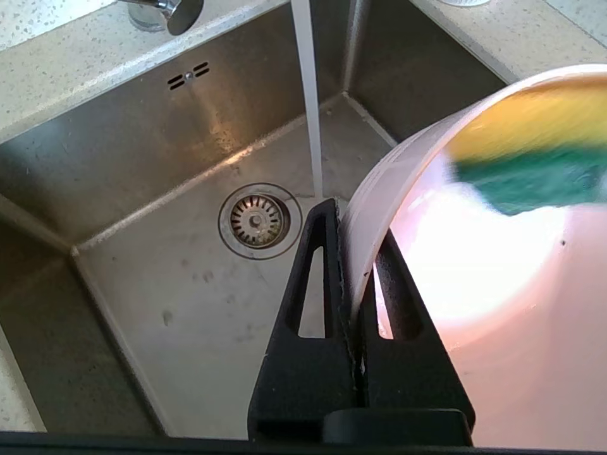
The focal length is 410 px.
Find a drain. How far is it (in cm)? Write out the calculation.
Pixel: (262, 215)
Edges: (260, 183), (260, 259)
Span in the image = 259 - 183 = 76 px
Physical span ~ 11.2 cm
Depth = focal length * physical span / span in the image = 410 * 11.2 / 76 = 60.4 cm
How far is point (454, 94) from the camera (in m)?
0.465
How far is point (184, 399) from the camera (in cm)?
48.3
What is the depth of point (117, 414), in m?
0.410
